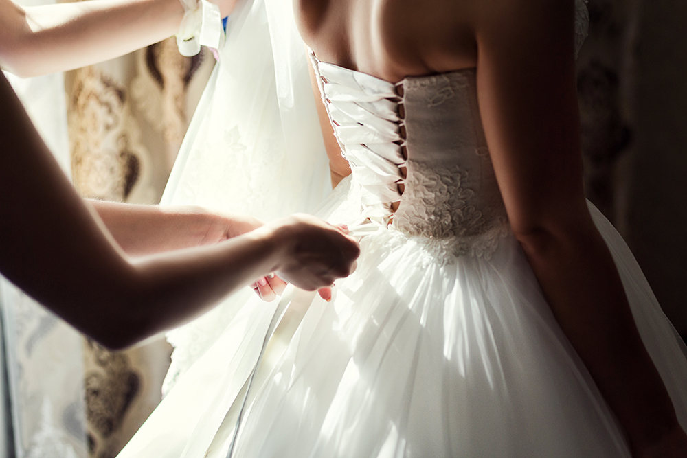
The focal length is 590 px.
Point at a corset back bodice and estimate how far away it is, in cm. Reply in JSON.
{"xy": [423, 150], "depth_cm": 65.8}
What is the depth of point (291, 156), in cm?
93.1
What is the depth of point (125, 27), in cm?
79.3
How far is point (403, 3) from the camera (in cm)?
57.2
